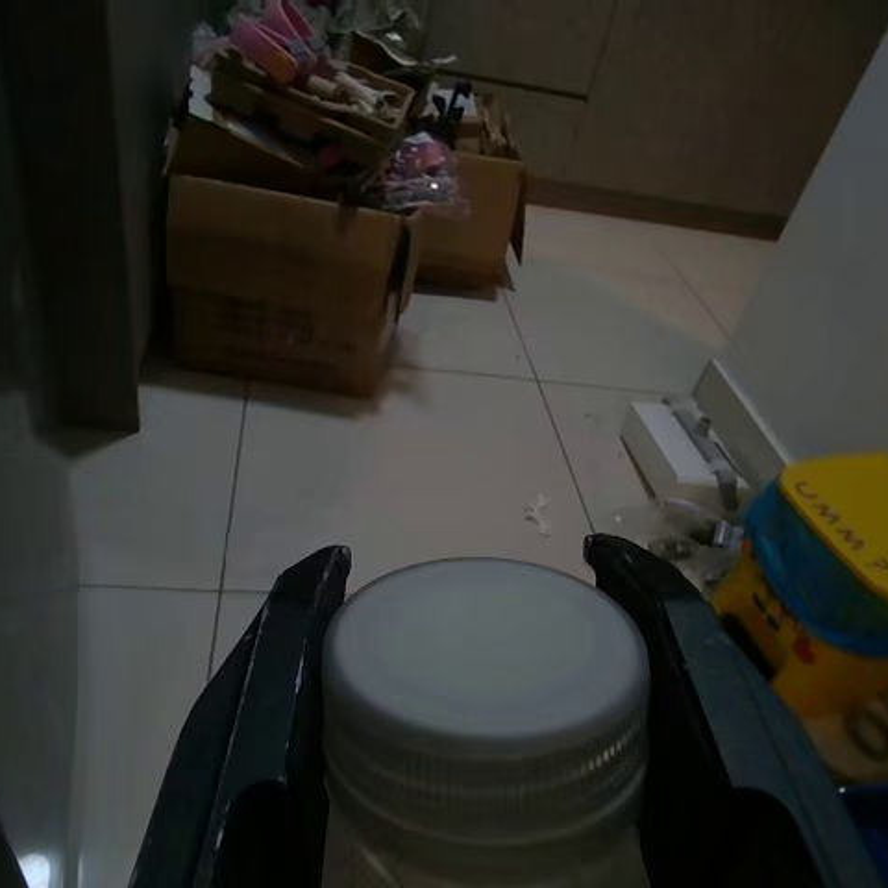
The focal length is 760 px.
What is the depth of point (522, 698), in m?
0.072
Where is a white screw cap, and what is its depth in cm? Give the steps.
Pixel: (481, 676)
Endpoints: (326, 702), (646, 702)
Size in the image = 646 − 326 = 320 px
True size ≈ 3.1 cm
Distance = focal length × true size / size in the image = 760 × 3.1 / 320 = 7.4 cm
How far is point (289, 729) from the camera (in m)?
0.068
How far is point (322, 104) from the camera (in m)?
1.163
